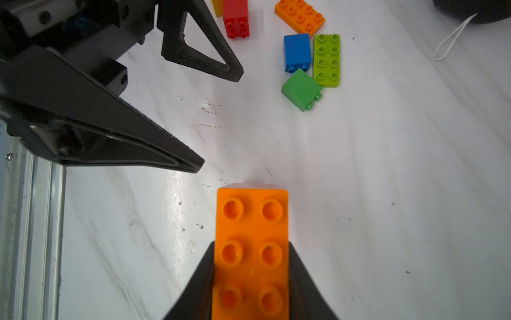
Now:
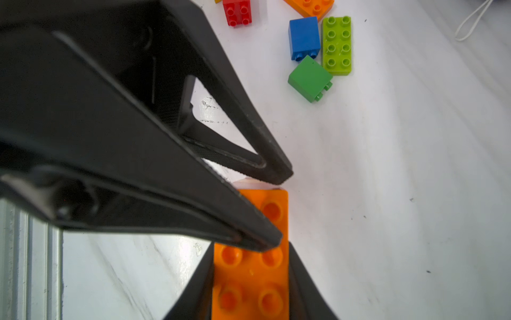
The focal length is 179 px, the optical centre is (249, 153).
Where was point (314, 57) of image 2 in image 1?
[305, 70]
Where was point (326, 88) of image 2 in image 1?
[316, 98]
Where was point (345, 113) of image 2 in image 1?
[333, 122]
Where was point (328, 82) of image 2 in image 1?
[318, 93]
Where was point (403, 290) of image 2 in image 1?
[384, 289]
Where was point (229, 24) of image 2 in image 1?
[228, 36]
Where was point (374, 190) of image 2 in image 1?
[358, 195]
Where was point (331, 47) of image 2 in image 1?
[321, 61]
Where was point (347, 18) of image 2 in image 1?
[336, 36]
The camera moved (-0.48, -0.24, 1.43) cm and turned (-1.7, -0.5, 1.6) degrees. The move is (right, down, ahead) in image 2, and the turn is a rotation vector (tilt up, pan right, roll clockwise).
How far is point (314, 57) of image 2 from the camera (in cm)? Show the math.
In image 1: (305, 70)
Lens distortion: small, but non-square pixels can throw off triangulation
Estimated depth ≈ 21.2 cm
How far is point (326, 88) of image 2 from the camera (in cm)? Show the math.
In image 1: (316, 98)
Lens distortion: small
Corrected for the turn = (316, 98) rotated by (1.7, 0.5, -1.6) degrees = (317, 90)
Shift in x = 317 − 326 = -9 px, too small to triangulate
Estimated depth ≈ 20.4 cm
